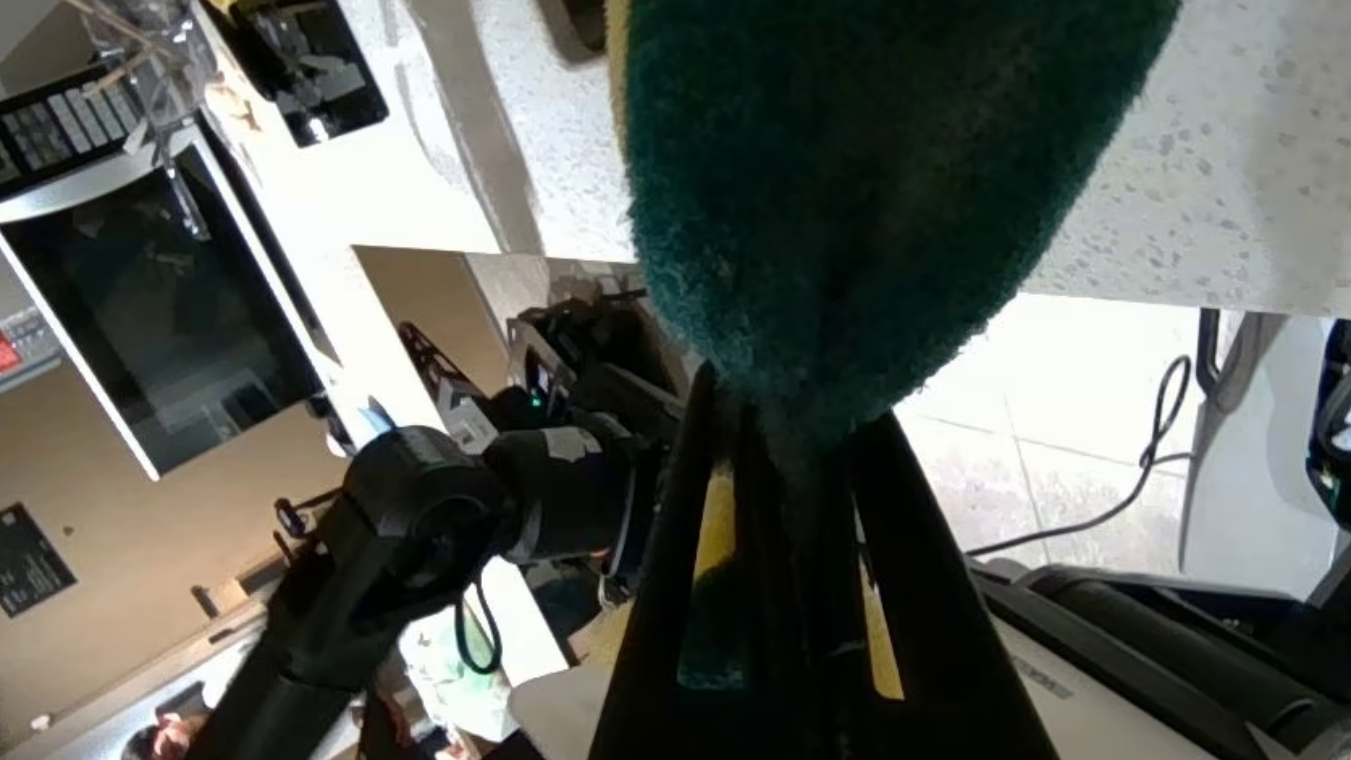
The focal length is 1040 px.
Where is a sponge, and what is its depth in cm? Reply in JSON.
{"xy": [878, 60], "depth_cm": 9.3}
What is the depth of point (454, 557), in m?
0.602
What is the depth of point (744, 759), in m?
0.082
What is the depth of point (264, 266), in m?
1.367
